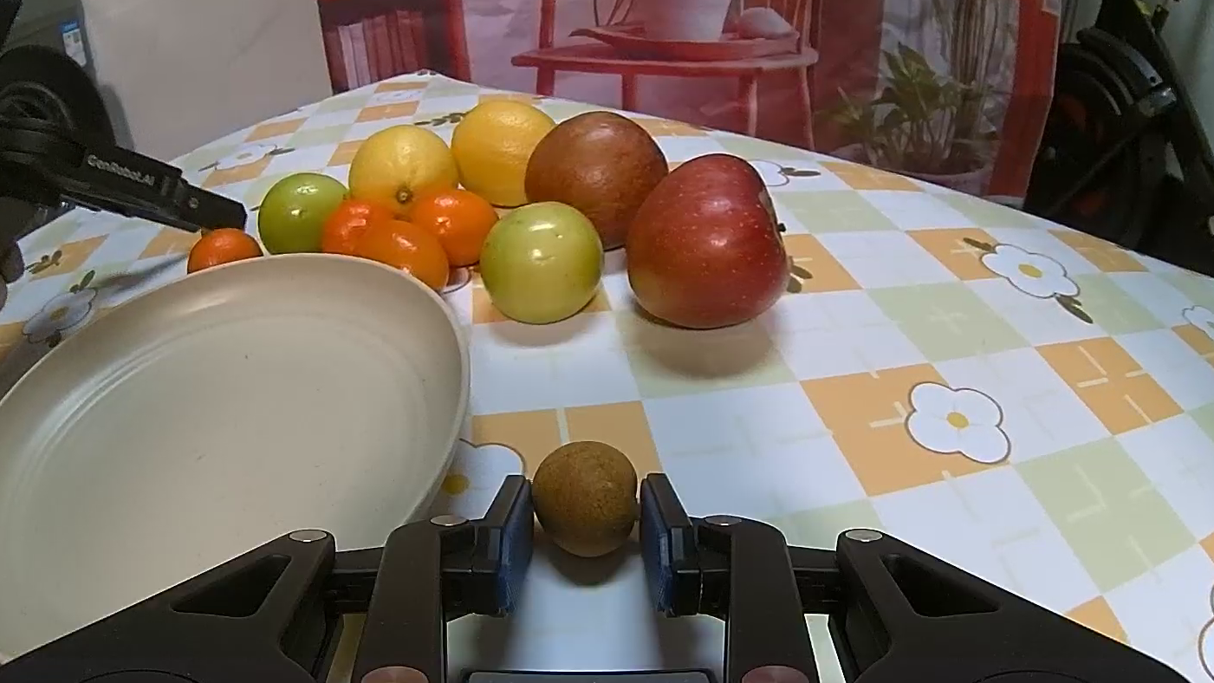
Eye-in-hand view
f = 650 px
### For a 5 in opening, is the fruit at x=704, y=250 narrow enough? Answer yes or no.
yes

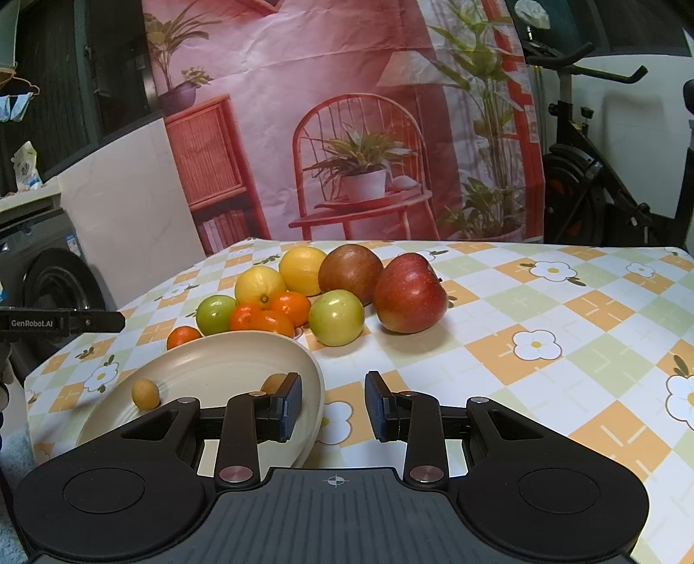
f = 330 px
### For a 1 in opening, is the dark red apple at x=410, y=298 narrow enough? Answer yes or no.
no

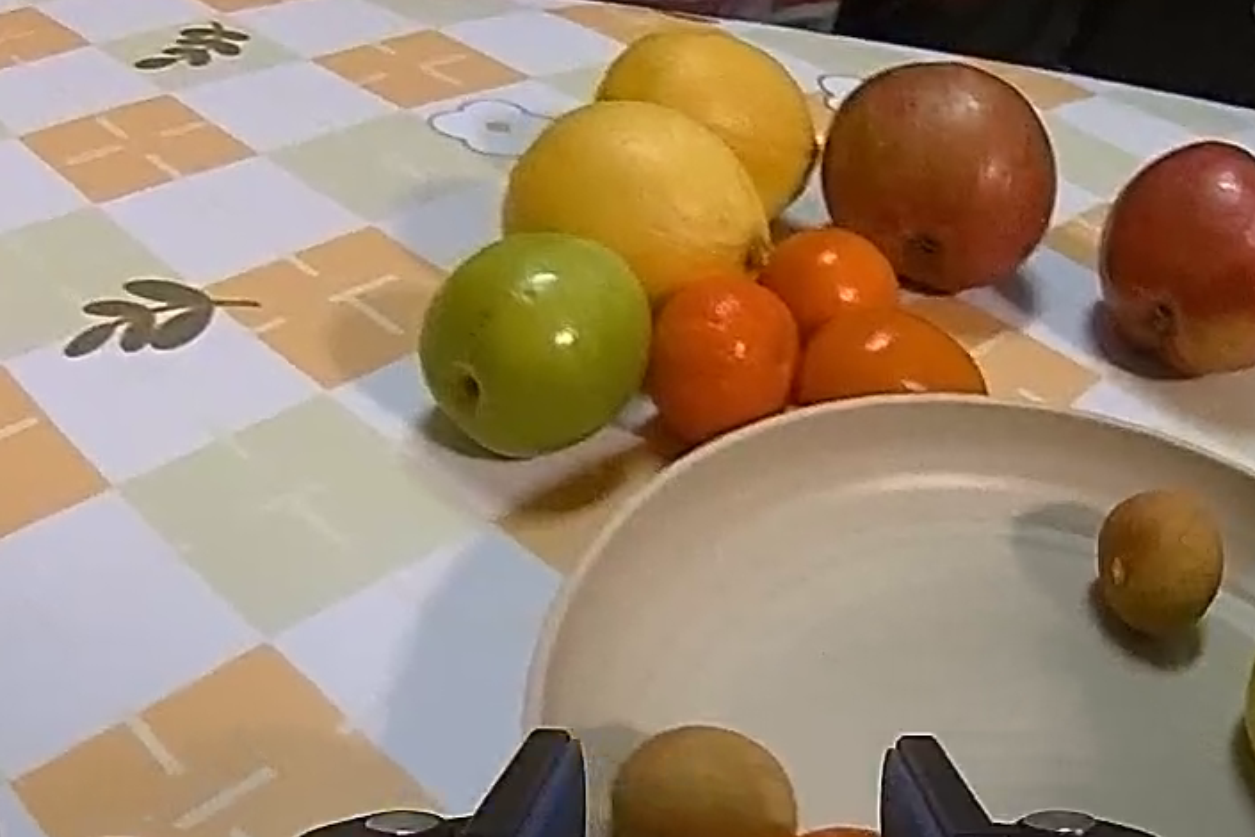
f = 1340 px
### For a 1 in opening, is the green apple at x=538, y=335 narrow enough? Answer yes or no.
no

